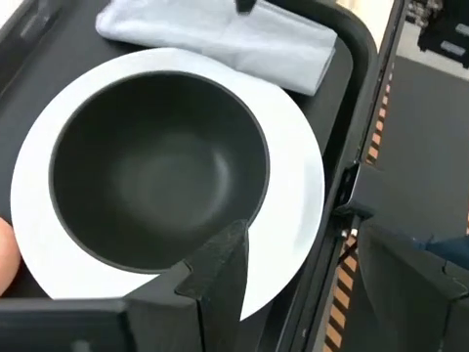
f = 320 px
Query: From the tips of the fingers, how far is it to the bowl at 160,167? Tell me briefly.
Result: Roughly 212 millimetres.
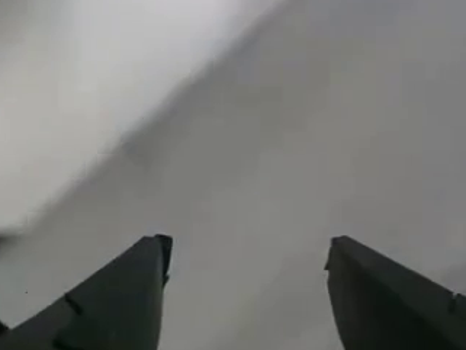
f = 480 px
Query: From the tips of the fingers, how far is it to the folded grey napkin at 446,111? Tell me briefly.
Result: Roughly 87 millimetres.
